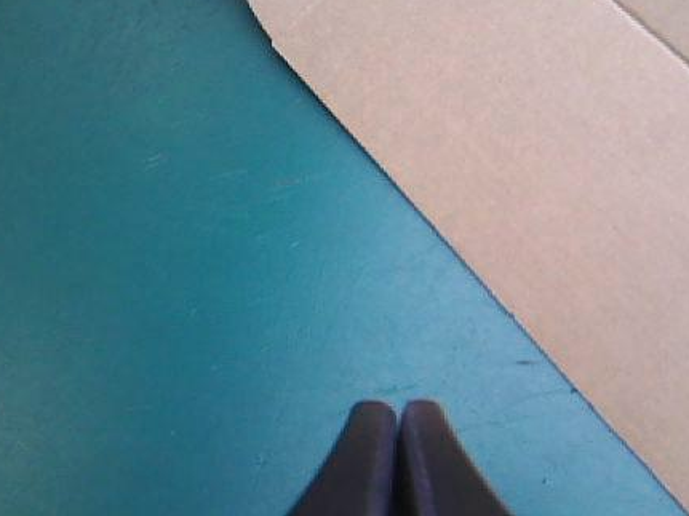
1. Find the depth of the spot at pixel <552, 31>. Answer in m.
0.293 m
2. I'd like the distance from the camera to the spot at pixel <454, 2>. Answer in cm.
30.4 cm
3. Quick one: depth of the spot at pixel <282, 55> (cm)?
30.7 cm
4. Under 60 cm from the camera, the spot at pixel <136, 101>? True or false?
true
